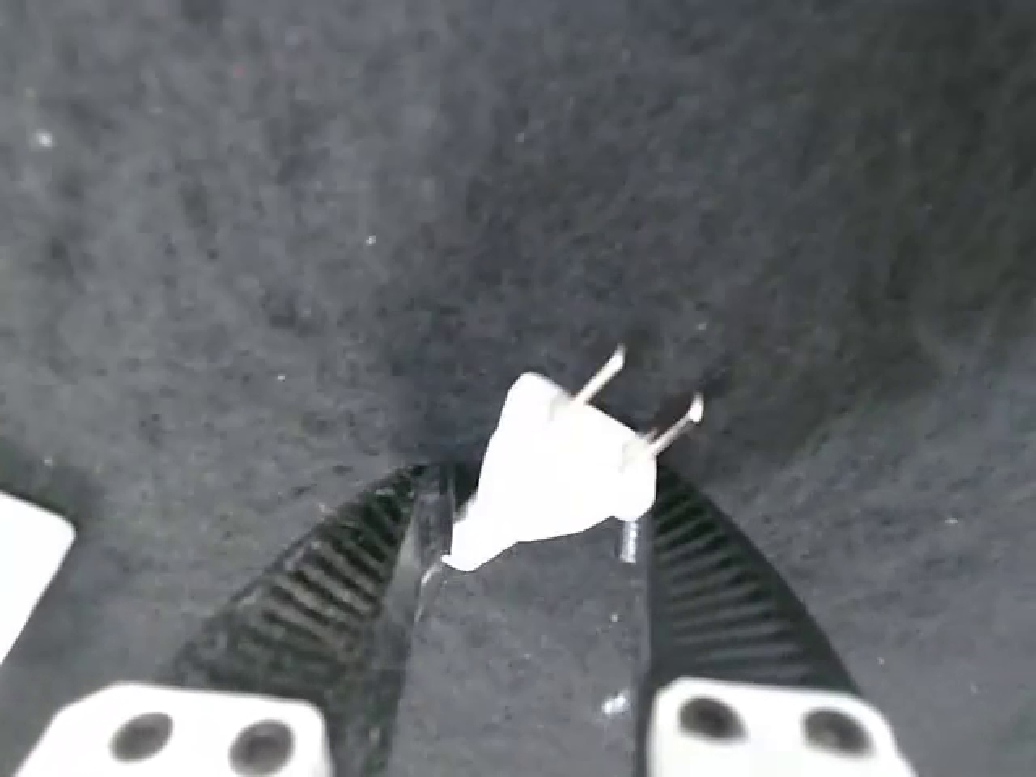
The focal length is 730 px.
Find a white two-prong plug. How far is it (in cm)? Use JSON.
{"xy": [559, 463], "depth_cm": 11.1}
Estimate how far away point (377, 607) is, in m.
0.093
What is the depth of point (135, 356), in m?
0.101
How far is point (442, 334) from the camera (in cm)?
10.0
